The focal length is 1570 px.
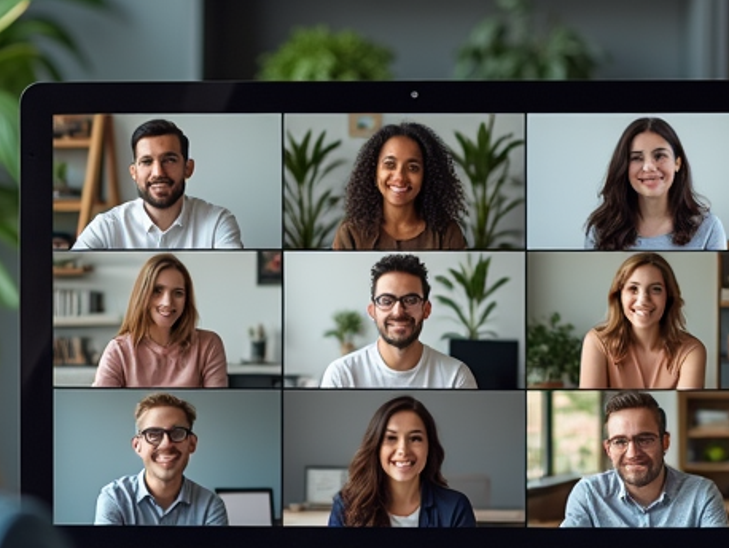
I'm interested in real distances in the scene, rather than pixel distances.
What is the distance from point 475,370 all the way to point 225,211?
272 millimetres

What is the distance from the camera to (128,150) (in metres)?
1.47

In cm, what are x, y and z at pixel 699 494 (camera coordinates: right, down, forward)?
(31, 20, 142)

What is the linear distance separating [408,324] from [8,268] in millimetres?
2509

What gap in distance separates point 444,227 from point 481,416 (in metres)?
0.18

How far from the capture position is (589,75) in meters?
3.44

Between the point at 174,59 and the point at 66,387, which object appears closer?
the point at 66,387

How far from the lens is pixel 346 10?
3.69m

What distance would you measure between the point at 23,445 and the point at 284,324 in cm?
27

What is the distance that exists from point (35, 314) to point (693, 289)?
0.61 meters

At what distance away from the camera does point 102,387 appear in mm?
1454

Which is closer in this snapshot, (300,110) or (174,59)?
(300,110)

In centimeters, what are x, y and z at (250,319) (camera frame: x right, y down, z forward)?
(-10, 4, 143)

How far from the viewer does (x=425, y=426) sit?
143 centimetres

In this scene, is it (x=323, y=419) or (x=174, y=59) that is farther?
(x=174, y=59)

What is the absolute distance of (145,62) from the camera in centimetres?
372

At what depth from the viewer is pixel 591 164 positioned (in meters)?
1.46

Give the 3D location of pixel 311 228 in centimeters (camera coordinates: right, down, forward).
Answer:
(-5, -4, 145)

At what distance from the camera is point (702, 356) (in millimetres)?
1414

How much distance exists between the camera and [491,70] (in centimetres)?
341

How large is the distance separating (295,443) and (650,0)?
2.45 m
